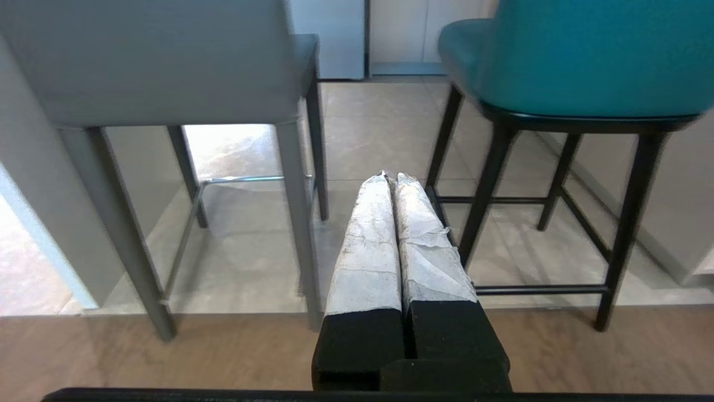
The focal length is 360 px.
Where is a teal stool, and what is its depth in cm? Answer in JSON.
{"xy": [573, 67], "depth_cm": 49.8}
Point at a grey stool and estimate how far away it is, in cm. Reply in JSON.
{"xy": [172, 63], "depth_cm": 50.7}
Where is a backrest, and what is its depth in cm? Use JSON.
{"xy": [130, 62], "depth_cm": 50.2}
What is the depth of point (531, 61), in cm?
50.8
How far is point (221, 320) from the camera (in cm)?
92.5
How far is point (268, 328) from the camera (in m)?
0.91
